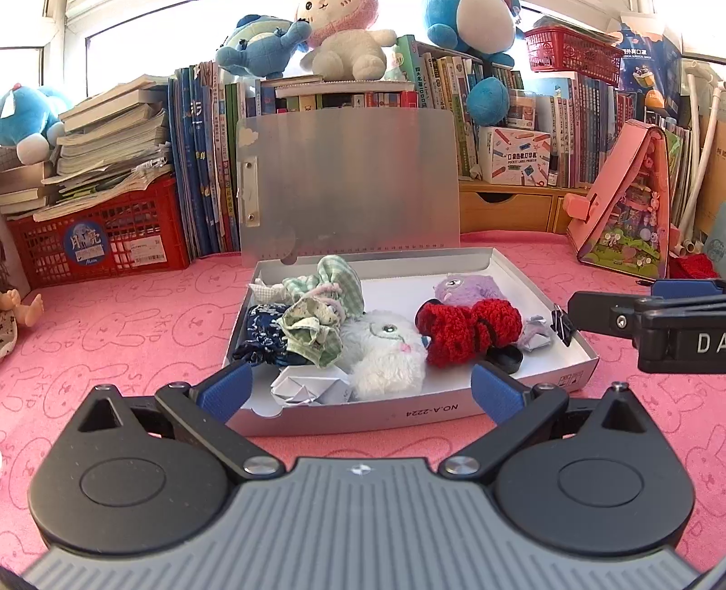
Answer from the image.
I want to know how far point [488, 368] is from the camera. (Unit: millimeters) 125
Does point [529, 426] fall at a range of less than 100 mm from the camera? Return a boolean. true
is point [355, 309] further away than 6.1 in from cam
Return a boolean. true
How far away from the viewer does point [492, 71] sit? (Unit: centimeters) 46.3
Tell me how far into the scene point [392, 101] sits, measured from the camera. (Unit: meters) 0.454
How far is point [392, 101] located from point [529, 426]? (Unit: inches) 19.4
